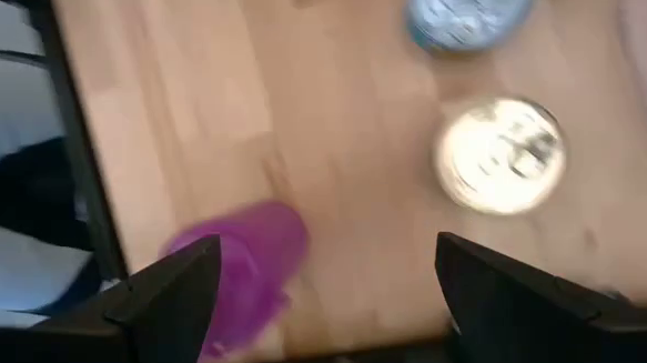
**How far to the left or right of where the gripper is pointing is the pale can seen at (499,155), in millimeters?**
131 right

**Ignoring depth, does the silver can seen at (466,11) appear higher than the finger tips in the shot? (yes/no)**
Yes

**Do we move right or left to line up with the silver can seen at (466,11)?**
right

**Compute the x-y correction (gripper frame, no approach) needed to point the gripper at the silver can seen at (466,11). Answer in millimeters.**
111 right, 83 up

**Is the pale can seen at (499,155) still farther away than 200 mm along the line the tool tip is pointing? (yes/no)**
No

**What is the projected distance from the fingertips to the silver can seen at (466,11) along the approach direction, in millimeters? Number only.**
192

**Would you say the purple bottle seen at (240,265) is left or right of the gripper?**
left

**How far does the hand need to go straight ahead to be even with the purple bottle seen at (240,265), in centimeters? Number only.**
6.8

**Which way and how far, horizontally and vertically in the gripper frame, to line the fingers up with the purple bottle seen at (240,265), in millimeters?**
41 left, 51 down

